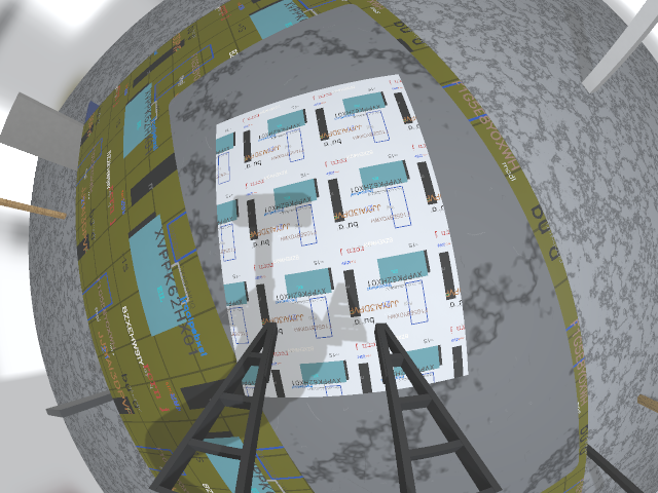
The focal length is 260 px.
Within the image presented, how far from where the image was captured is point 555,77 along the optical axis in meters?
0.930

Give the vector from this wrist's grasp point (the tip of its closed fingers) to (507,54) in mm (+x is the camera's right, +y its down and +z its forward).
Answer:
(1099, -1222, 881)

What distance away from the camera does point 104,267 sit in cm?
28.5

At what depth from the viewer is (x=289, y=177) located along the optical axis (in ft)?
0.760

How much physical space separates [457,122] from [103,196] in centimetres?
49.9

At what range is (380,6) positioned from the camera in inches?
9.49

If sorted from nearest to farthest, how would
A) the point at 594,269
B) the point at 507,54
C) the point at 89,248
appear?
1. the point at 89,248
2. the point at 594,269
3. the point at 507,54

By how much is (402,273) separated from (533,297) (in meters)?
0.126

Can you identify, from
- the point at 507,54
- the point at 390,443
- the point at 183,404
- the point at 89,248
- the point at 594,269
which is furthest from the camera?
the point at 507,54

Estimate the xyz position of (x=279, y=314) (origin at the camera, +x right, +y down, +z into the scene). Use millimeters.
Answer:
(-44, 60, 220)

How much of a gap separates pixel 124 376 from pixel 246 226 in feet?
0.995

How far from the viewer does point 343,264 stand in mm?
214

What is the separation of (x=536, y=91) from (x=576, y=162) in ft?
1.533

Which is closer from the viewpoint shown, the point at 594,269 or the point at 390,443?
the point at 390,443

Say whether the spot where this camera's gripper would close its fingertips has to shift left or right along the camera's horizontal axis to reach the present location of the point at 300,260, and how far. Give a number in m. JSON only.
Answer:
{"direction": "left", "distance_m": 0.023}

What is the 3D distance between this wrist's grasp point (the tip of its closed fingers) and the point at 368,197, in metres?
0.125

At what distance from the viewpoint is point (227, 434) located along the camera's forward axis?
0.725 feet

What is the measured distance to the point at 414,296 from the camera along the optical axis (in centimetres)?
19.9

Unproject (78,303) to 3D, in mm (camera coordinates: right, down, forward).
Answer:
(-2235, 509, 1500)

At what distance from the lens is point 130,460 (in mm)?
1263

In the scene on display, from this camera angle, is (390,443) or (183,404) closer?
(390,443)

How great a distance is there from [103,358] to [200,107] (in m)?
0.409

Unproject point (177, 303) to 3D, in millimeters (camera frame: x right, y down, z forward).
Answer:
(-167, 63, 248)

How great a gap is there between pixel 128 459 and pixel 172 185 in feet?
9.252

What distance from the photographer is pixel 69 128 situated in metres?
1.241

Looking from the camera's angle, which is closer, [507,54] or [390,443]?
[390,443]

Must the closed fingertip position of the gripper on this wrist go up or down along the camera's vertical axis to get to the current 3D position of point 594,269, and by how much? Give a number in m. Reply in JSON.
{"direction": "down", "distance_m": 0.076}
